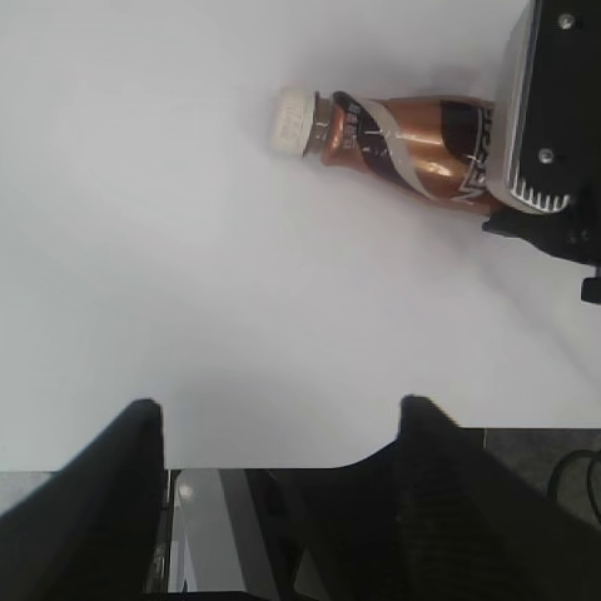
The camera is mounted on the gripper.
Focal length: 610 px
Which edge should a side-to-side scan start from, left or right, if the bottle near <426, 144> is meant to come ahead of the white cap near <296, 103>?
a. left
b. right
Answer: b.
Between the bottle near <426, 144> and the white cap near <296, 103>, which would max() with key set to pixel x return, the bottle near <426, 144> or the white cap near <296, 103>?
a. the bottle
b. the white cap
Answer: a.
